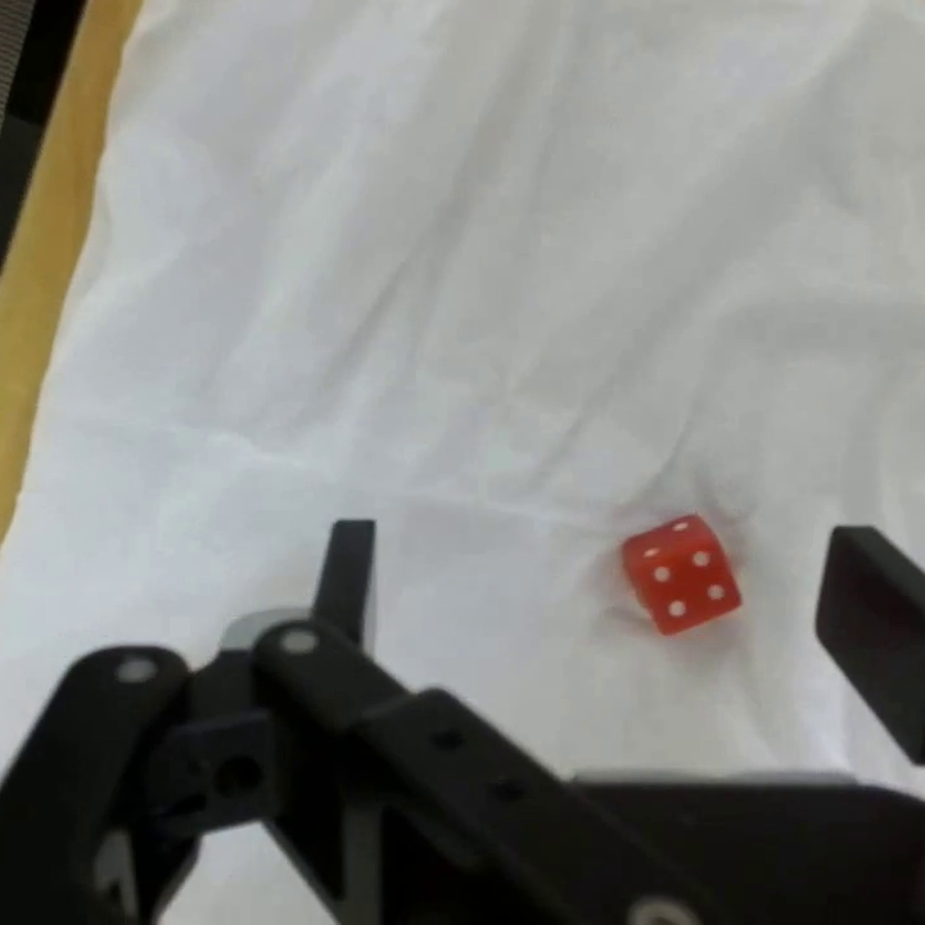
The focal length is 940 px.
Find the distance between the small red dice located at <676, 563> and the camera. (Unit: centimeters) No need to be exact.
Estimated at 17 cm.

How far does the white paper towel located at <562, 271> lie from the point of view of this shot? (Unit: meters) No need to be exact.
Around 0.17 m.

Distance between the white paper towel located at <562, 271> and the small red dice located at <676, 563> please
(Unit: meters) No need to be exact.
Straight line: 0.06 m.

